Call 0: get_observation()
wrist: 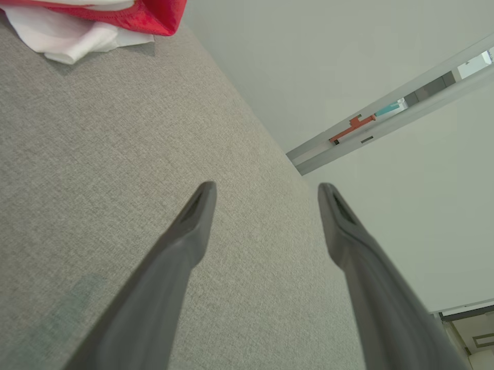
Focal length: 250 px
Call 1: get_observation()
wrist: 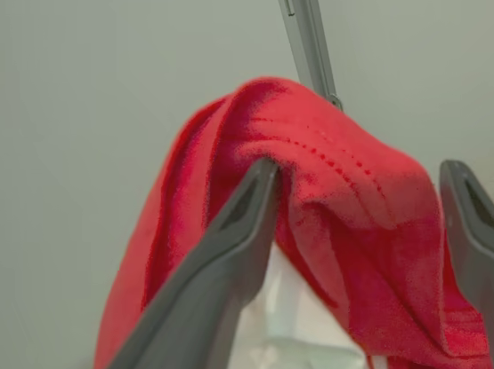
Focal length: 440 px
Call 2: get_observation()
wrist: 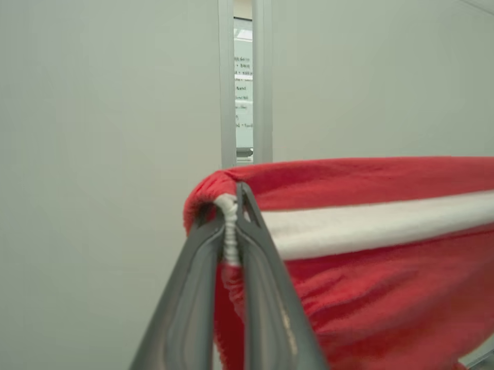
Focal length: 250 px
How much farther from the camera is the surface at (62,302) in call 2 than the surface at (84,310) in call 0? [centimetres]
25.2 cm

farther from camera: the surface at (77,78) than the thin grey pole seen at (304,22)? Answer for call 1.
nope

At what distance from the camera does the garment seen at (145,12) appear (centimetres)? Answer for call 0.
approximately 23.2 cm

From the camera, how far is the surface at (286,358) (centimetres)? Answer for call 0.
approximately 23.3 cm

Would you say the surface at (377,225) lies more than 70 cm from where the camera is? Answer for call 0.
yep

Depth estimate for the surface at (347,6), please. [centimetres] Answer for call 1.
approximately 69.6 cm

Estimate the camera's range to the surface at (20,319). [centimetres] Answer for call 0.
approximately 12.2 cm

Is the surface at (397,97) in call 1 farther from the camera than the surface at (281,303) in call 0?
yep

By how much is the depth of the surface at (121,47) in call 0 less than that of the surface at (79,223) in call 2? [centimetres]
16.0 cm

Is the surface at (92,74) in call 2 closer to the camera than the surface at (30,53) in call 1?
yep

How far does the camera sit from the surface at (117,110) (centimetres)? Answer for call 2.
approximately 40.5 cm

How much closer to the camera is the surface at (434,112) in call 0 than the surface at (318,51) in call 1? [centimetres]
14.9 cm

